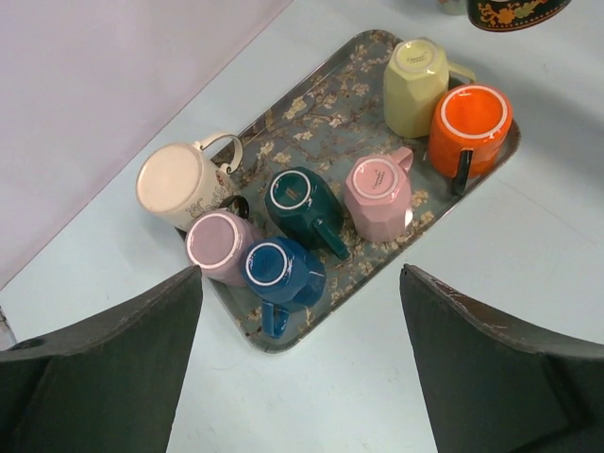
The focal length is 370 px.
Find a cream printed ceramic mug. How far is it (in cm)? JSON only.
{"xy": [181, 184], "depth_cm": 45.9}
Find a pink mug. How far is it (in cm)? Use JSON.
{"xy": [378, 186], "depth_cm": 38.9}
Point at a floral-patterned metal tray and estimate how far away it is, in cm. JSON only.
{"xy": [326, 125], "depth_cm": 55.9}
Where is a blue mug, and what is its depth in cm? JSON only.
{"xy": [279, 271], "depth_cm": 38.7}
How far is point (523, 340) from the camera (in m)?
0.075
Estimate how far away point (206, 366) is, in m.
0.497
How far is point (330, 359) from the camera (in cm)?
45.8
